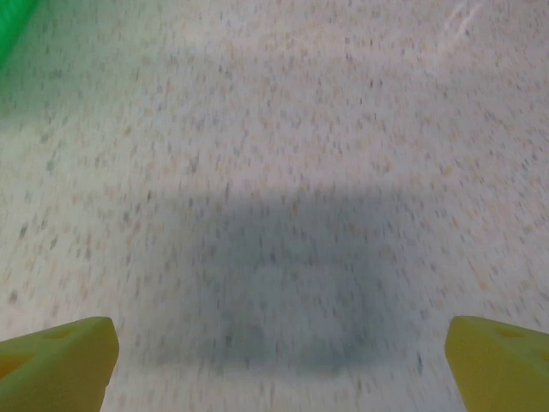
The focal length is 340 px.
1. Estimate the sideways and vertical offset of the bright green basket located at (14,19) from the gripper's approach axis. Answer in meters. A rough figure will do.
left: 0.15 m, up: 0.09 m
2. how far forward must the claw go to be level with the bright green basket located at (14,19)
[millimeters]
153 mm
